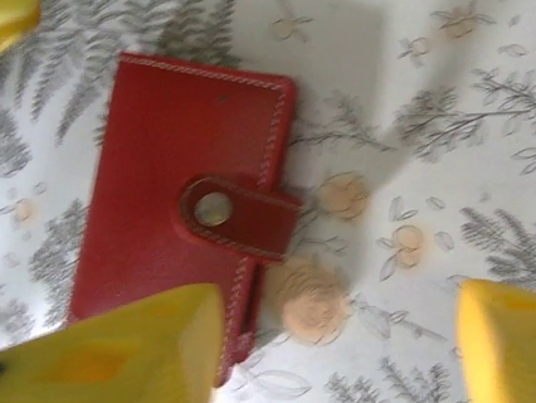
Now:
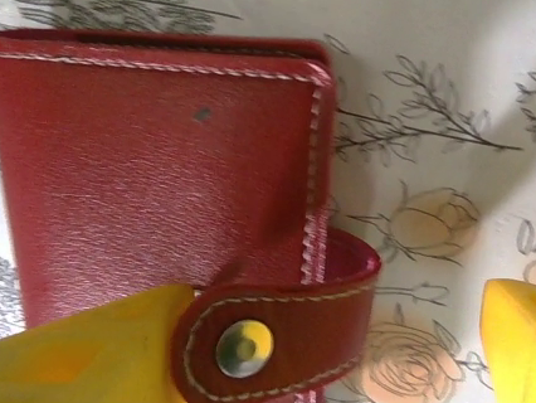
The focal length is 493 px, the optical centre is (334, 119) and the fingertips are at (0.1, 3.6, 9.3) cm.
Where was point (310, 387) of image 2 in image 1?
[242, 254]
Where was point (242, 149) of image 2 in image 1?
[238, 118]
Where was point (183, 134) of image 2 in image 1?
[210, 107]
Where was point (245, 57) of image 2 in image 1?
[248, 73]
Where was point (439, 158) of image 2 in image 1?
[350, 152]
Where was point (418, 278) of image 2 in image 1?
[330, 234]
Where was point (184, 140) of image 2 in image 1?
[210, 110]
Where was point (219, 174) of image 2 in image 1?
[223, 130]
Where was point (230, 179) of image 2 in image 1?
[229, 133]
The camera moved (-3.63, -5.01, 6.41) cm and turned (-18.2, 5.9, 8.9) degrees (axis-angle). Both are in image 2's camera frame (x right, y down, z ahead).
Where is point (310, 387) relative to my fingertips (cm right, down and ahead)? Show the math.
Match in image 1: (242, 254)
Lens distortion: small
With the camera's turn undone = (242, 254) rotated by (18.2, -5.9, -8.9) degrees = (203, 112)
Parallax in y = 112 - 387 = -275 px
Pixels from centre = 112 - 119 = -7 px
Depth = (focal length · move down - pixels from centre · move ahead) / parallax = (493 · (-5.01) - (-7) · 6.41) / (-275) = (-2469.93 - (-44.87)) / (-275) = -2425.06 / (-275) = 8.8 cm
Right of the camera = (x - centre x) · depth / focal length = (310 - 334) · 8.8 / 493 = -0.4 cm
Down from the camera = (y - centre y) · depth / focal length = (387 - 119) · 8.8 / 493 = 4.8 cm
From the fingertips = (right, down, depth) - fingertips = (-0.4, 4.8, 8.8) - (0.1, 3.6, 9.3) = (-0.5, 1.2, -0.5) cm
Between the fingers? yes
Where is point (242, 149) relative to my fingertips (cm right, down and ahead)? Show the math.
Match in image 1: (238, 118)
Lens distortion: small
With the camera's turn undone = (238, 118) rotated by (18.2, -5.9, -8.9) degrees = (166, -25)
Parallax in y = -25 - 149 = -174 px
Pixels from centre = -25 - 119 = -144 px
Depth = (focal length · move down - pixels from centre · move ahead) / parallax = (493 · (-5.01) - (-144) · 6.41) / (-174) = (-2469.93 - (-923.04)) / (-174) = -1546.89 / (-174) = 8.9 cm
Right of the camera = (x - centre x) · depth / focal length = (242 - 334) · 8.9 / 493 = -1.7 cm
Down from the camera = (y - centre y) · depth / focal length = (149 - 119) · 8.9 / 493 = 0.5 cm
From the fingertips = (right, down, depth) - fingertips = (-1.7, 0.5, 8.9) - (0.1, 3.6, 9.3) = (-1.8, -3.1, -0.4) cm
Between the fingers? no
